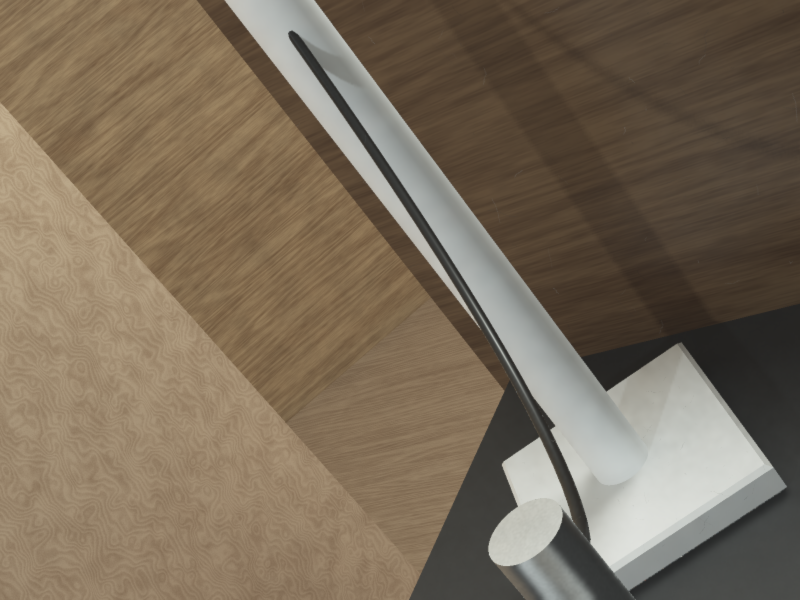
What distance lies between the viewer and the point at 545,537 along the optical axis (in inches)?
10.40

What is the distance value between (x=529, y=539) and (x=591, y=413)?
292 millimetres

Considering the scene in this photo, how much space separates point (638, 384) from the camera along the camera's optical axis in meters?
0.616

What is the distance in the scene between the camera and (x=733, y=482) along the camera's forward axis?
1.734ft

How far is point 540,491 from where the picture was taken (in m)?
0.600

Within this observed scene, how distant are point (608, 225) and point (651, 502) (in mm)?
138

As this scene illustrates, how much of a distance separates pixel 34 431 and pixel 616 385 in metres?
0.307

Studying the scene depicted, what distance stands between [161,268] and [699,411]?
6.779 ft

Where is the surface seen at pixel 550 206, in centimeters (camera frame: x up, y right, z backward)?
(4.2, 6.8, -63.3)

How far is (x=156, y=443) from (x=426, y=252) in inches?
12.49

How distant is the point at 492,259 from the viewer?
1.723 feet

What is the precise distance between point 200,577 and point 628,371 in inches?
11.17

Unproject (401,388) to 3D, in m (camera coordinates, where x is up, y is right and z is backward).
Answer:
(-0.161, 0.003, -2.537)

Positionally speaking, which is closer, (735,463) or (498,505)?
(735,463)

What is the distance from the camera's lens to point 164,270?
8.409 ft

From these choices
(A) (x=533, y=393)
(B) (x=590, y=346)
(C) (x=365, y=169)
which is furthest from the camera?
(B) (x=590, y=346)

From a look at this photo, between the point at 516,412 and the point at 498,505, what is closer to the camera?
the point at 498,505

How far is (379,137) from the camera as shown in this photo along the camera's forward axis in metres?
0.497

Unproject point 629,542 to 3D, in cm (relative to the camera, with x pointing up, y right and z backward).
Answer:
(-9.4, 8.9, -53.9)

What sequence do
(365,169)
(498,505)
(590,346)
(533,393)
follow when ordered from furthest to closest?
(590,346) → (498,505) → (533,393) → (365,169)

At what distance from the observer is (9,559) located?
70.1cm

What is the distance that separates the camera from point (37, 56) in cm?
239.6

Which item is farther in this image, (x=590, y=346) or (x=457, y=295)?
(x=590, y=346)
